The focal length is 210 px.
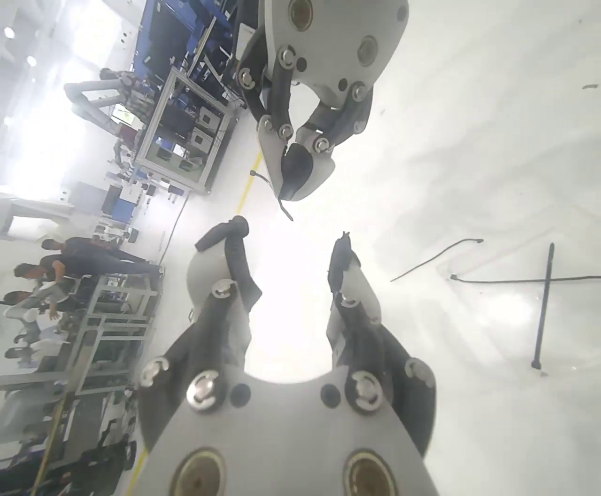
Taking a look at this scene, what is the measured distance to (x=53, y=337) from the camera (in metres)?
2.918

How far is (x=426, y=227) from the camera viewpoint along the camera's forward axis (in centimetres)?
24.5

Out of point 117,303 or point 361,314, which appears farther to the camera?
point 117,303

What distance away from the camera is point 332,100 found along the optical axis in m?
0.132

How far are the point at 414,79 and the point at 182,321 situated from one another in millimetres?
2828

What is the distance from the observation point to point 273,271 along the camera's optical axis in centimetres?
45.2

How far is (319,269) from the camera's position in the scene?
35.1 centimetres

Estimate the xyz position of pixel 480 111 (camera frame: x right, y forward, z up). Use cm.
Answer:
(21.6, 23.8, 15.3)

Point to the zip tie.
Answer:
(284, 209)

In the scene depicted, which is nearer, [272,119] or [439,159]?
[272,119]

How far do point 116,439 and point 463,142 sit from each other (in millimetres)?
4279

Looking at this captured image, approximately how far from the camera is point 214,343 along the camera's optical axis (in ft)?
0.236

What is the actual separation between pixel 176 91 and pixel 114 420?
4.496m

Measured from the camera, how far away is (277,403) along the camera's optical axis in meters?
0.057

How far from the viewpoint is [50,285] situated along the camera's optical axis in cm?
270.3

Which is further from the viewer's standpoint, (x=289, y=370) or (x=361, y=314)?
(x=289, y=370)

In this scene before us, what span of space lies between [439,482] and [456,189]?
0.276 metres

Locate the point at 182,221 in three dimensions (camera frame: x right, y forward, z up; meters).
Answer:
(-1.917, 3.764, 0.447)
